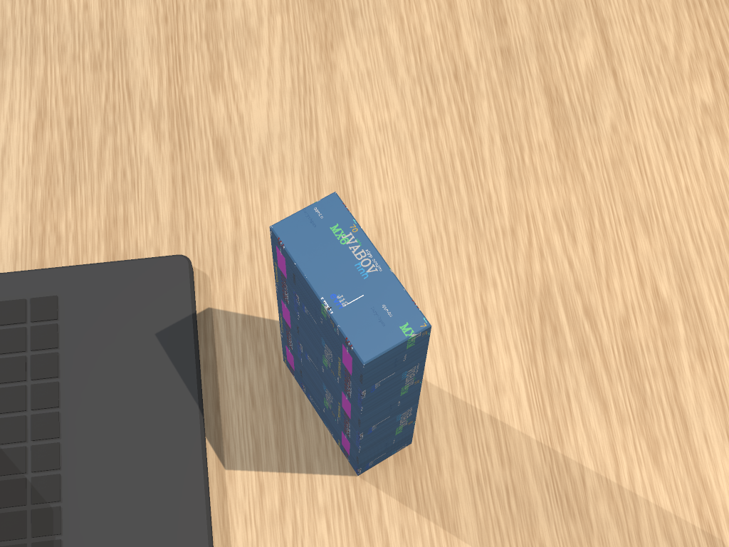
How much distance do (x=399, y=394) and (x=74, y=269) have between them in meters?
0.24

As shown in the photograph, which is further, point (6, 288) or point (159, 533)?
point (6, 288)

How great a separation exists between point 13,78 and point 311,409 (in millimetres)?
318

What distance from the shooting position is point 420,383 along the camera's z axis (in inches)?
24.69

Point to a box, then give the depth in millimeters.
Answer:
(349, 331), 560 millimeters

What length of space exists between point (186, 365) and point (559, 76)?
33.0 centimetres

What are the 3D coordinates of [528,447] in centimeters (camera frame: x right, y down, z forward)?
(9.7, 10.3, 71.6)

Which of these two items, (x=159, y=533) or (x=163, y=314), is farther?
(x=163, y=314)

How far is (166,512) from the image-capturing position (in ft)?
2.24

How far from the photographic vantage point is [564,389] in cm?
73.3

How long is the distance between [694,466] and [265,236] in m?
0.30

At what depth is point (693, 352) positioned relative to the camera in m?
0.75

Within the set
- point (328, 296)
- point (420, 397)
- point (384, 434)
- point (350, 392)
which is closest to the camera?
point (328, 296)

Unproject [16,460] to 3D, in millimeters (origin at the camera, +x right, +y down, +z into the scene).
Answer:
(-200, 107, 693)

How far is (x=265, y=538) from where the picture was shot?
2.259 feet

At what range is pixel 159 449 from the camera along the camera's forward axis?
0.70m

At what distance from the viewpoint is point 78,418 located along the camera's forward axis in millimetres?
706

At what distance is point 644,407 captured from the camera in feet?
2.39
